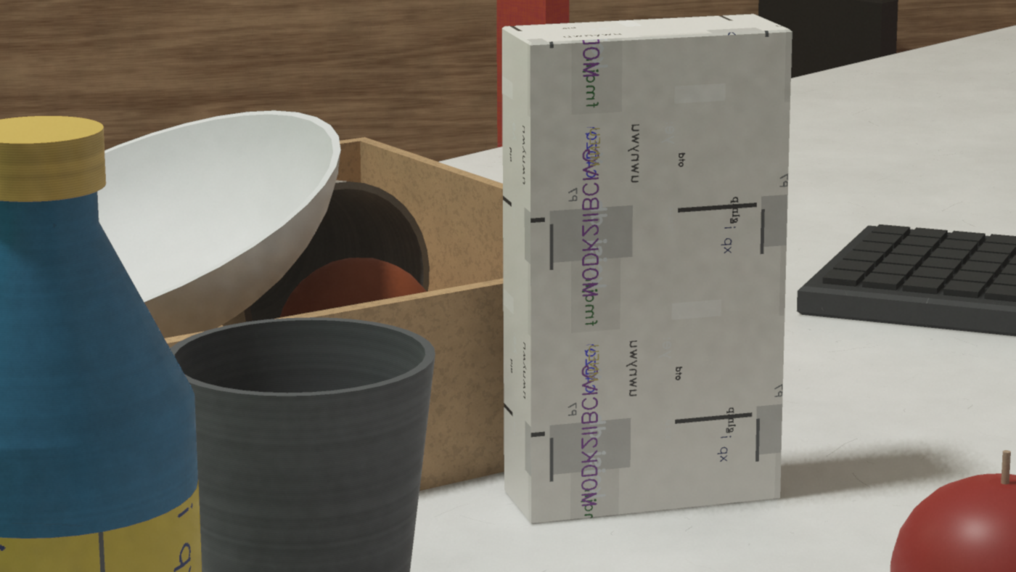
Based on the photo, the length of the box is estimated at 17.9 cm.
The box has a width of 10.2 cm.
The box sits 89.5 cm from the camera.
